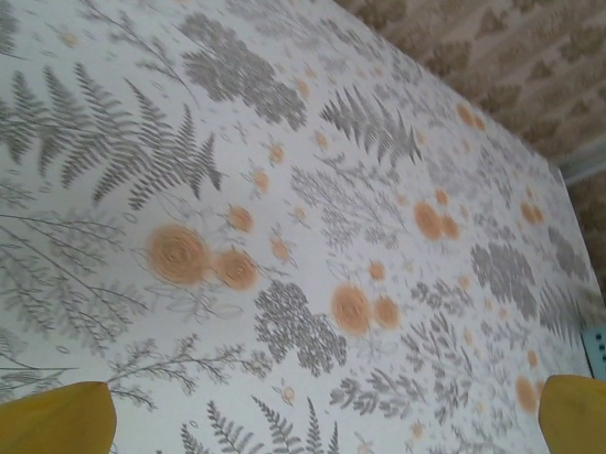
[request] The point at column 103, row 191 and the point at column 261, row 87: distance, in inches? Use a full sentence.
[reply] From the point at column 103, row 191 to the point at column 261, row 87 it is 7.1 inches.
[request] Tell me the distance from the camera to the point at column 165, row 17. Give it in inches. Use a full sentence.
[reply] Seen from the camera, the point at column 165, row 17 lies at a depth of 13.7 inches.
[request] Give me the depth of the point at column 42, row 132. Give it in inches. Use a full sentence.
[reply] The point at column 42, row 132 lies at roughly 10.0 inches from the camera.
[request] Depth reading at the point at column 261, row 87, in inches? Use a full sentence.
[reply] The camera is separated from the point at column 261, row 87 by 15.2 inches.
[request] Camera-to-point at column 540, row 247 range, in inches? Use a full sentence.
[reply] From the viewpoint of this photo, the point at column 540, row 247 is 24.9 inches away.
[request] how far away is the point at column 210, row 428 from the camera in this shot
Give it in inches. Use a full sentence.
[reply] The z-distance from the camera to the point at column 210, row 428 is 9.6 inches.
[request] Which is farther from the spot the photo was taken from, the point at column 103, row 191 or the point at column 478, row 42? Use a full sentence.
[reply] Of the point at column 103, row 191 and the point at column 478, row 42, the camera is farther from the point at column 478, row 42.
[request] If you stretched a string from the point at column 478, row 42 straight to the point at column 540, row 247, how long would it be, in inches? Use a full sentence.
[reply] The Euclidean distance from the point at column 478, row 42 to the point at column 540, row 247 measures 12.4 inches.
